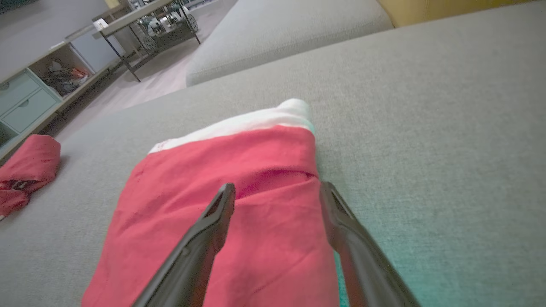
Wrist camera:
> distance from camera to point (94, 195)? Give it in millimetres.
242 mm
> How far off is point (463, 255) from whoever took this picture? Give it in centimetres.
10.6 cm
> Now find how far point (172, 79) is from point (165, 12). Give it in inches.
53.0 in
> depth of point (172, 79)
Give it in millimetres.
1602 mm
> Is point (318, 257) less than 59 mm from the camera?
No
